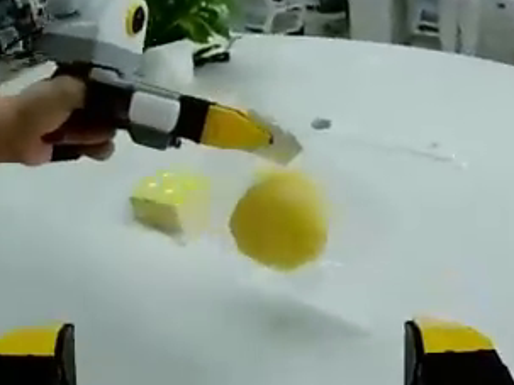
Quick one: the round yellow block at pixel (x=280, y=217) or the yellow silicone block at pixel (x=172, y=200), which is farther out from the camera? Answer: The yellow silicone block
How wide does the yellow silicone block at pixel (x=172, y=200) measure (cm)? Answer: ~10.7 centimetres
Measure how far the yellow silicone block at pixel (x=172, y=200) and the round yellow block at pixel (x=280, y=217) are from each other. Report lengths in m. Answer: ~0.206 metres
